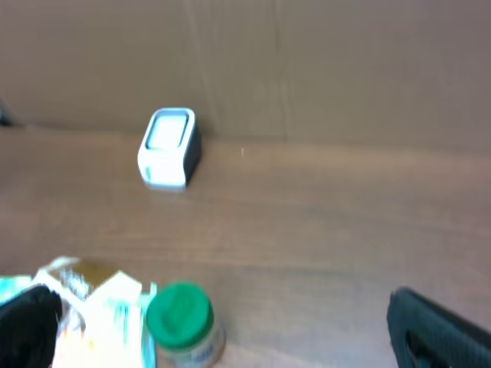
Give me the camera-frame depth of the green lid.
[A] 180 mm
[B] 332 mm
[B] 332 mm

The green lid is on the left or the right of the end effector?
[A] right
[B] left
[B] left

